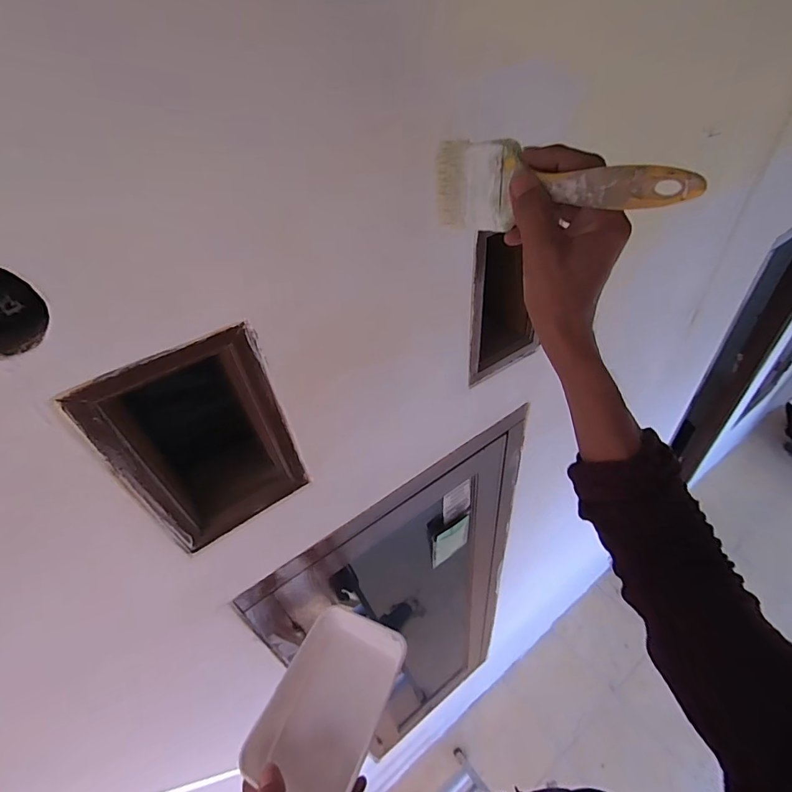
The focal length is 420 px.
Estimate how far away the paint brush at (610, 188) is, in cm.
29.3
